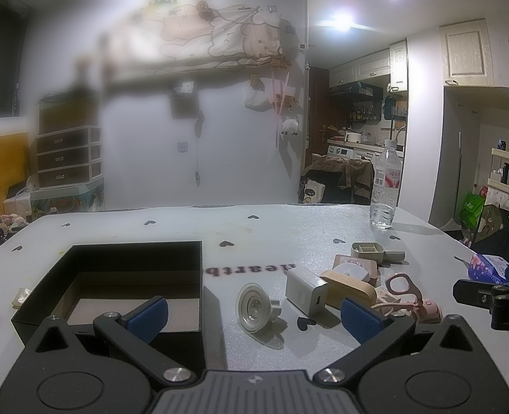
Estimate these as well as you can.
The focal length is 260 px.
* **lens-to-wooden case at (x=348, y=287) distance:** 0.305 m
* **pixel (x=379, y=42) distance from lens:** 1.984 m
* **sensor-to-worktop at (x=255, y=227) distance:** 0.598 m
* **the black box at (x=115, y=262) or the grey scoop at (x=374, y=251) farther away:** the grey scoop
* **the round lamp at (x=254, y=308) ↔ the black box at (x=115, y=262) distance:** 0.203 m
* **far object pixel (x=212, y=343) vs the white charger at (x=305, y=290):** the white charger at (x=305, y=290)
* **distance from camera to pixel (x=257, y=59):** 1.262 m
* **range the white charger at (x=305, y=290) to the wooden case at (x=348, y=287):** 0.057 m
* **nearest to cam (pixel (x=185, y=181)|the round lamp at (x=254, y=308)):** the round lamp at (x=254, y=308)
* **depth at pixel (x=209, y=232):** 0.565 m
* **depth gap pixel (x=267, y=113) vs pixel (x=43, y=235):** 0.881 m
